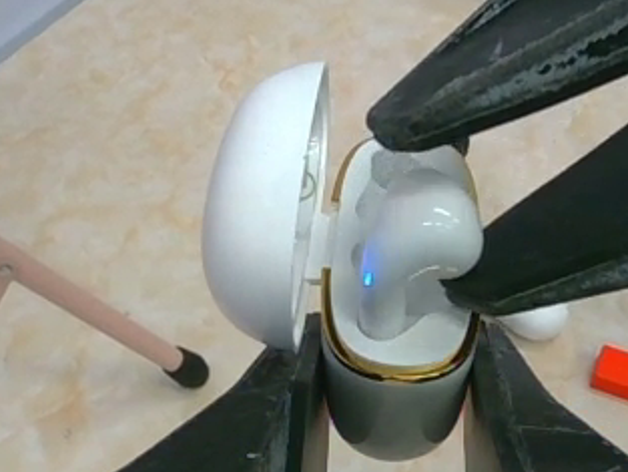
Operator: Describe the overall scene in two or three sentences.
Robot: Black gripper fingers are at a white, egg-shaped case with gold trim, whose lid is open to show a glossy white earbud with a small blue light. Behind it is a beige, marbled surface. A pinkish rod with a black tip is on the left, and a small red object is at the right edge.
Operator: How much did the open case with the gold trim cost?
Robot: The photo doesn't show its price, so I can't tell.
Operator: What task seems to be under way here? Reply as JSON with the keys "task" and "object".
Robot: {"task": "placing an earbud into its case or taking it out", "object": "white earbud"}
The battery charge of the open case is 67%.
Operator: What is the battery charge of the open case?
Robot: 67%
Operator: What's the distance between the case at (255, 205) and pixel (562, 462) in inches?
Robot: 2.0 inches.
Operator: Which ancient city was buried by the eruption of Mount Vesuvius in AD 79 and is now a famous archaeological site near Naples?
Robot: The city was Pompeii.
